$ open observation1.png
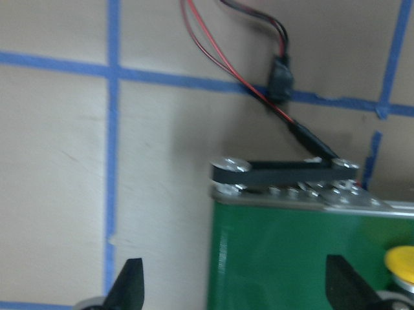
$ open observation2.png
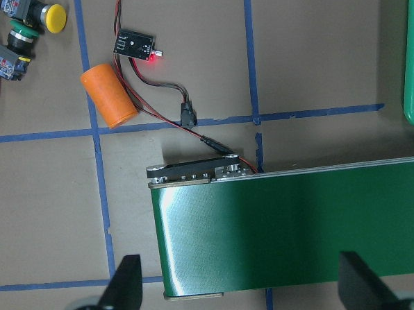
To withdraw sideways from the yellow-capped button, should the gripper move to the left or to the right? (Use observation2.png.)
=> Right
